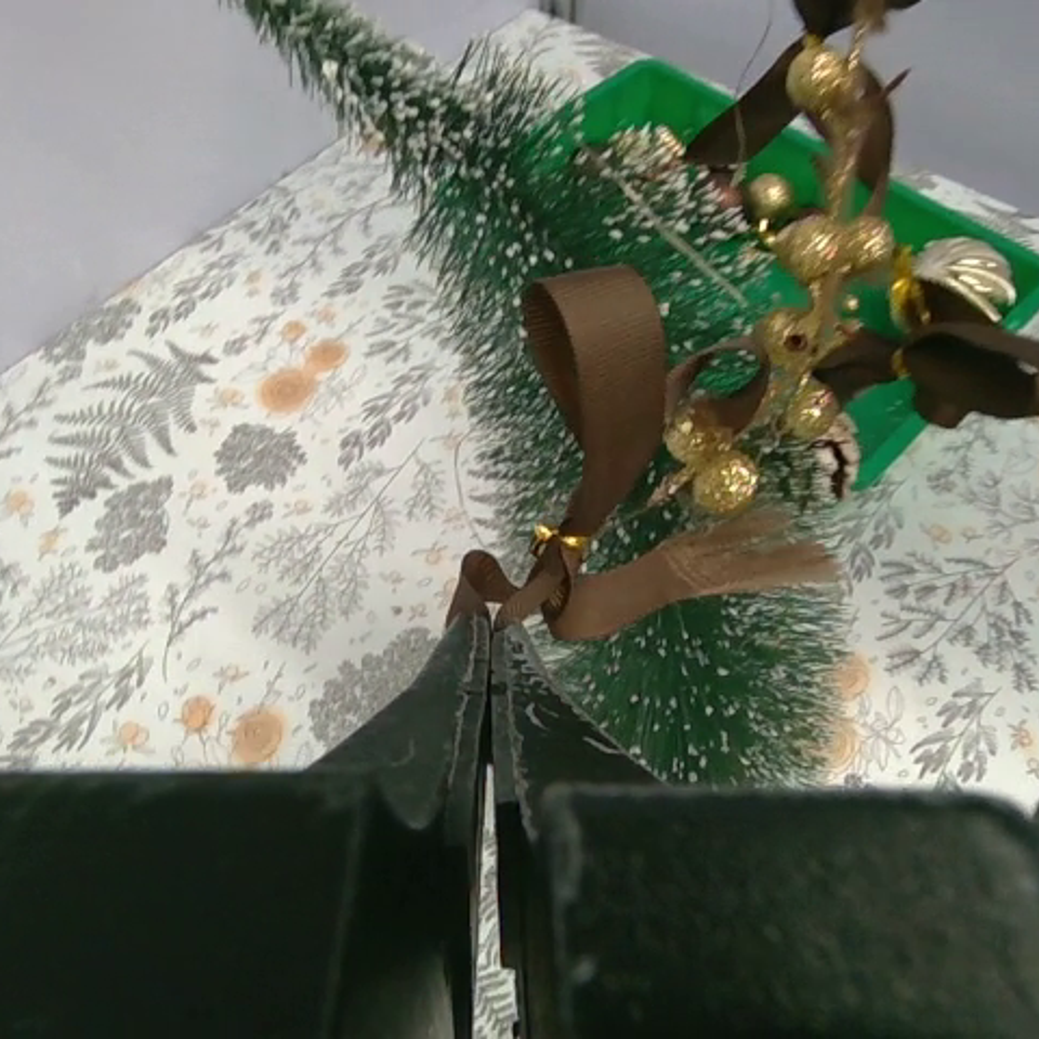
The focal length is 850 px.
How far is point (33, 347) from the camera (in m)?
0.629
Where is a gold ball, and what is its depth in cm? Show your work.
Position in the image: (724, 488)
Edges: (701, 506), (752, 462)
Size in pixels = √((752 − 701)² + (506 − 462)²) = 67 px
Real size ≈ 1.4 cm
Depth = focal length × real size / size in pixels = 850 × 1.4 / 67 = 17.8 cm
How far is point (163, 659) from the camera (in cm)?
49.7
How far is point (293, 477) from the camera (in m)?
0.561
